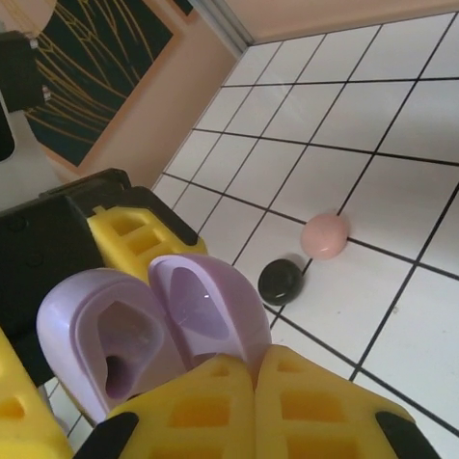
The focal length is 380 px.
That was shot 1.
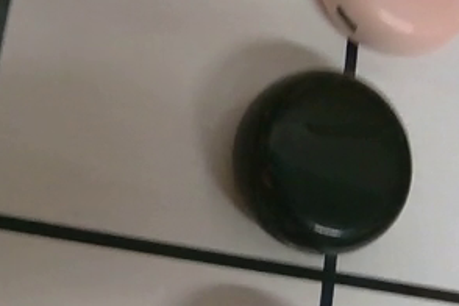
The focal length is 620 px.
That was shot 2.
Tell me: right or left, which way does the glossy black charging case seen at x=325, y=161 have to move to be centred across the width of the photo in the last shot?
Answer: left
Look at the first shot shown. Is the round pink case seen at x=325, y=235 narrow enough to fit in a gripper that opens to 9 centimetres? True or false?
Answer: true
